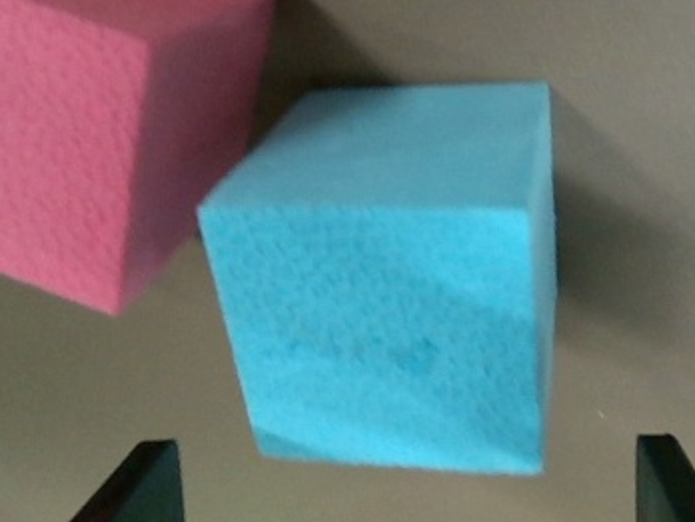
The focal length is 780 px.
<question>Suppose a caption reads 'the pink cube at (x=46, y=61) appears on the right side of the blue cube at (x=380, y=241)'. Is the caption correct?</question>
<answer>no</answer>
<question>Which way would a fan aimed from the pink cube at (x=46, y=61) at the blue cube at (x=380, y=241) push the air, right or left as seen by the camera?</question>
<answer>right</answer>
